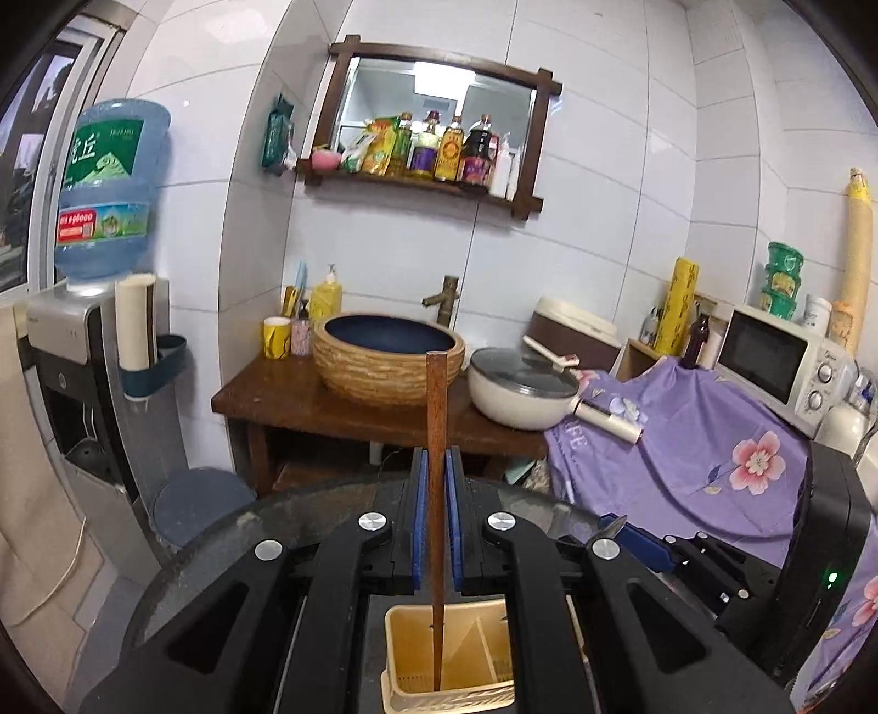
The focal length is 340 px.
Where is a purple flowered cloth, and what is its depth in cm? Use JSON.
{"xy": [714, 462], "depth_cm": 63.3}
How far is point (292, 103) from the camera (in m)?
0.653
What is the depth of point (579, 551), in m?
0.067
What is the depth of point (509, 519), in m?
0.076
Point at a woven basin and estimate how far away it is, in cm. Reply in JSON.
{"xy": [370, 358], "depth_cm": 67.6}
